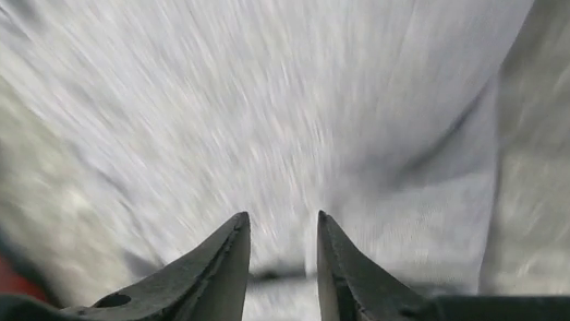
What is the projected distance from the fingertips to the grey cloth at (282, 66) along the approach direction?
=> 6.4 centimeters.
